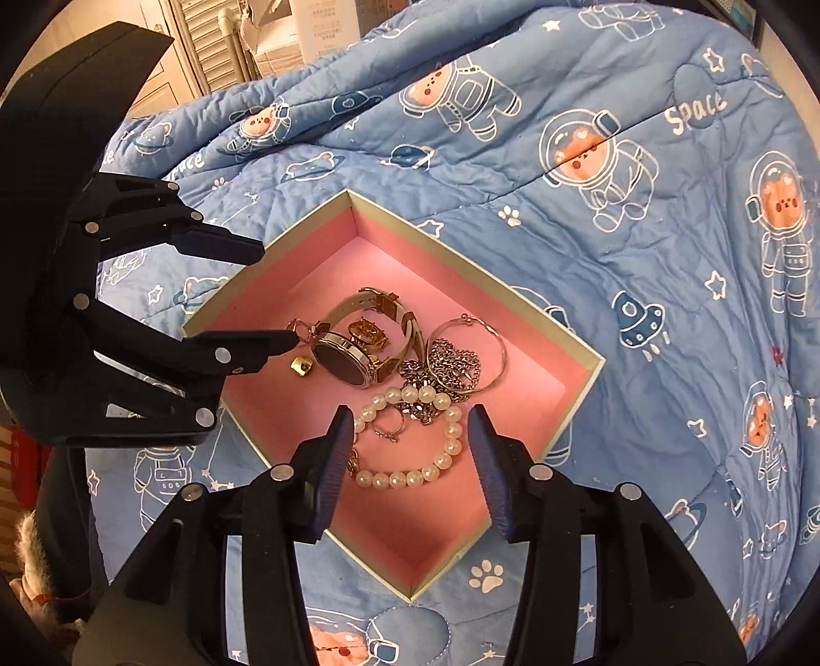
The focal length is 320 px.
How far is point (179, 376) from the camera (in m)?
0.091
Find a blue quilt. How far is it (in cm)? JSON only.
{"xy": [621, 160], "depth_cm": 17.6}
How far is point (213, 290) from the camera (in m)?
0.230
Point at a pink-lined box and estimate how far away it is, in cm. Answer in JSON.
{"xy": [405, 535], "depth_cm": 15.0}
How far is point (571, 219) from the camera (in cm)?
22.0
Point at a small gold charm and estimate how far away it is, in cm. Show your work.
Pixel: (365, 334)
Edge pixels: (351, 323), (383, 347)
Apparent size = √((383 - 351)² + (347 - 323)²) = 40 px
Actual size ≈ 2.6 cm
Depth = focal length · actual size / apparent size = 320 · 2.6 / 40 = 20.8 cm
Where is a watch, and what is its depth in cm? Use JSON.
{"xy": [346, 357], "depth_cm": 17.2}
